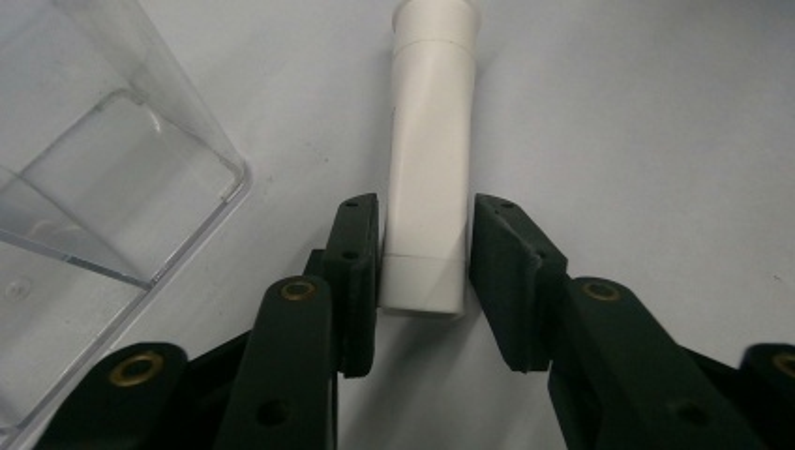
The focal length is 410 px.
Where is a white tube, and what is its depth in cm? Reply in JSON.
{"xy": [432, 160], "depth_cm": 9.0}
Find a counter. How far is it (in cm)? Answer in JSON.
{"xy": [655, 113], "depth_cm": 13.0}
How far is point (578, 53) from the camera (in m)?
0.138
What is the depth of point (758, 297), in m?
0.109
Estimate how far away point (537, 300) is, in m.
0.070
